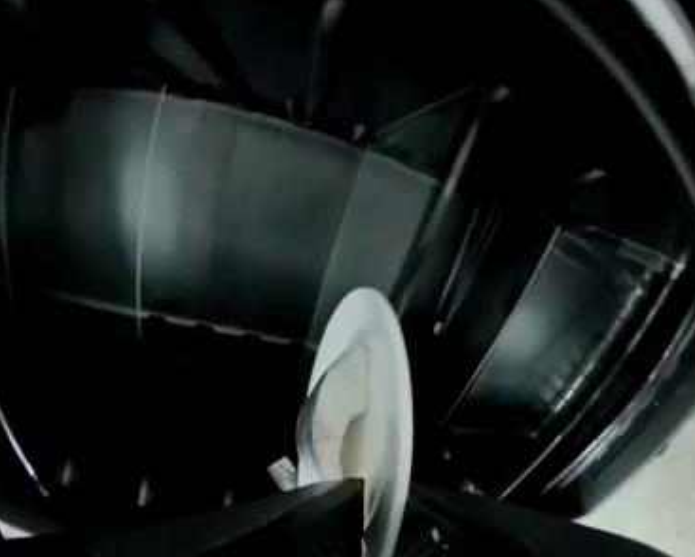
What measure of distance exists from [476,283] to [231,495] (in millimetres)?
344

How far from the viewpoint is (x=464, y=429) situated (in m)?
0.308

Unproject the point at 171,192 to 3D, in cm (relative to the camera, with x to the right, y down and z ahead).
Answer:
(-20.0, -10.4, 30.9)

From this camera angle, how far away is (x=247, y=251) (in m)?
0.345

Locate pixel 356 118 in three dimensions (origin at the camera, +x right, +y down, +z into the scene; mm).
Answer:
(7, -143, 249)

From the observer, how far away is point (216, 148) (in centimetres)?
30.4

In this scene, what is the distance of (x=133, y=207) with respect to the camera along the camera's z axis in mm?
305

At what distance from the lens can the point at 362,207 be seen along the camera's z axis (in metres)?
0.346

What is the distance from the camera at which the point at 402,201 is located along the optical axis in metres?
0.349

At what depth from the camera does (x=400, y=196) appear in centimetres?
34.6

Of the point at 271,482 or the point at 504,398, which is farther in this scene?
the point at 504,398

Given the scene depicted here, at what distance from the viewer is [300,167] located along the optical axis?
324mm

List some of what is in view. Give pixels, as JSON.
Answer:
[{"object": "plate", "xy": [368, 412]}]

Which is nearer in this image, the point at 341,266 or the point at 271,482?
the point at 271,482

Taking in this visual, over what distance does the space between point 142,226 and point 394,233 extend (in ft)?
1.001

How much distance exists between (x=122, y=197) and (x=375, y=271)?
12.61 inches

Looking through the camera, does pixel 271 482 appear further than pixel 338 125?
No

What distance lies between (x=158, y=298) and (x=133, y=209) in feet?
0.377
